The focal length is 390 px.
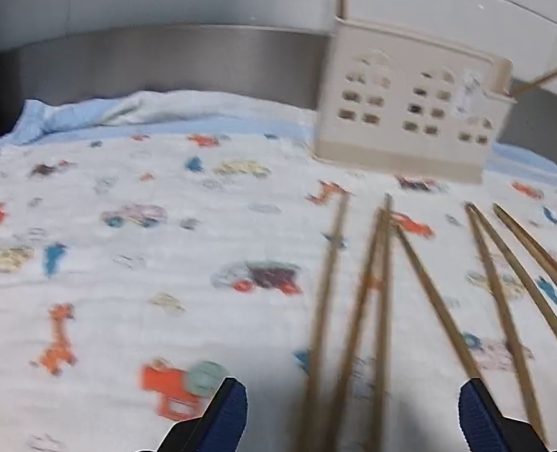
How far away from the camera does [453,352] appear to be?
0.201 metres

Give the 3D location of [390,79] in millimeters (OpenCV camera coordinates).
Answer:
(95, -135, 321)

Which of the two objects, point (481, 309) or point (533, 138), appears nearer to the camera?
point (481, 309)

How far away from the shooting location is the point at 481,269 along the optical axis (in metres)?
0.266

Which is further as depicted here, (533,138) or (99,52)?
(533,138)

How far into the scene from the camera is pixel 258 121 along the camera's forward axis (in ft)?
1.426

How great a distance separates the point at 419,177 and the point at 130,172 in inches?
11.06

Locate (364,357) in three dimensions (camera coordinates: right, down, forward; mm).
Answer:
(46, 71, 197)

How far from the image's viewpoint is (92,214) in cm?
28.5

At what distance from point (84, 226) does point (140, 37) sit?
0.257 metres

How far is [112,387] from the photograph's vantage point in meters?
0.170

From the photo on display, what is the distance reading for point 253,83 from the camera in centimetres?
44.1

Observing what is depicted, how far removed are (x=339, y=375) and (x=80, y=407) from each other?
0.449 feet

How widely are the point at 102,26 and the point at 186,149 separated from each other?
0.753 feet

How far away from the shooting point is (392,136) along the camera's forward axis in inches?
14.01

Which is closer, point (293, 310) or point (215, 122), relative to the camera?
point (293, 310)

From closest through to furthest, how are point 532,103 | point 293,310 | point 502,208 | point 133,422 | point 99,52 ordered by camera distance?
point 133,422 → point 293,310 → point 502,208 → point 99,52 → point 532,103

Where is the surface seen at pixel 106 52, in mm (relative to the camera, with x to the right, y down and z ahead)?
(-218, -216, 407)

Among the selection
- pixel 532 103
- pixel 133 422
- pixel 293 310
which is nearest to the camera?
pixel 133 422

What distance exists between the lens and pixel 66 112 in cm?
41.8

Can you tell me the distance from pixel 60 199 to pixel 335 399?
0.278 m

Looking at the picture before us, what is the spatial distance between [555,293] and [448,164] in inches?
6.97

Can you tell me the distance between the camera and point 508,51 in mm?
428
